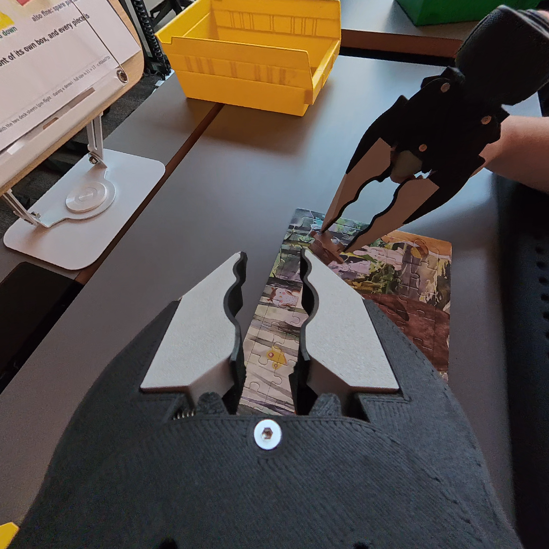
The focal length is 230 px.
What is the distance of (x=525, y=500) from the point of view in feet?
0.622

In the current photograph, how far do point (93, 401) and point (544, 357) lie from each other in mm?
356

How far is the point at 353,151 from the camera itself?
39.8 centimetres

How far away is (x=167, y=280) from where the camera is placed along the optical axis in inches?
11.96

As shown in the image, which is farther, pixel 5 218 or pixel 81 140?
pixel 81 140

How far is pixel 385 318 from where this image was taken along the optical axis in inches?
3.35

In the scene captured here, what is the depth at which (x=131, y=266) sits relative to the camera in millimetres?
316

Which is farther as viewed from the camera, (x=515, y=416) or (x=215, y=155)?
(x=215, y=155)

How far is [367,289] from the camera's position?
28.5 cm

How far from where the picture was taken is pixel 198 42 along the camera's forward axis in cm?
39.1

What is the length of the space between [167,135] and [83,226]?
233 mm

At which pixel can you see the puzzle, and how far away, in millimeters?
[401,282], 287 millimeters

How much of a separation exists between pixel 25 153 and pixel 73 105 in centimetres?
7.9

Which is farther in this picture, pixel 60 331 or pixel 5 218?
pixel 5 218

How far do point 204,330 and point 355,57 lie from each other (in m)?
0.732

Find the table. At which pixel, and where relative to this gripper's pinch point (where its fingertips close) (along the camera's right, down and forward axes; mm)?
[237,178], offset (-60, -146, 230)

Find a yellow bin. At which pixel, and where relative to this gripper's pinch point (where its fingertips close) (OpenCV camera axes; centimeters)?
(252, 59), offset (-3.6, -34.7, 23.4)

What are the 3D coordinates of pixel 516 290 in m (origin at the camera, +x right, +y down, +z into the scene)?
(0.277, 0.019, 0.263)

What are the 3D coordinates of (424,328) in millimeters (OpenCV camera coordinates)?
(170, 61, 262)

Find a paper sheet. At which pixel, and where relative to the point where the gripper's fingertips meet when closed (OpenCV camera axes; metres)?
(53,59), offset (-0.217, -0.197, 0.074)

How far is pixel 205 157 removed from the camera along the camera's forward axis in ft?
1.338
